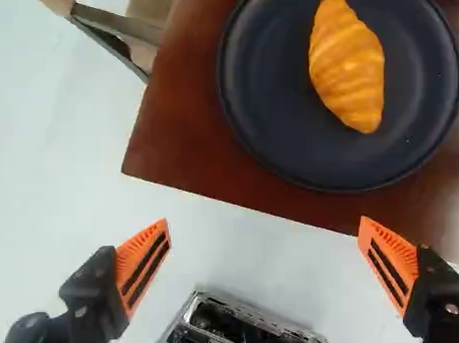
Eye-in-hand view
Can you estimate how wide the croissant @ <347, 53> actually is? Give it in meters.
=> about 0.069 metres
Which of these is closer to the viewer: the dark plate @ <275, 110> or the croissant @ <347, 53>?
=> the croissant
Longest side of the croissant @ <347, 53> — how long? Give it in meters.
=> about 0.114 metres
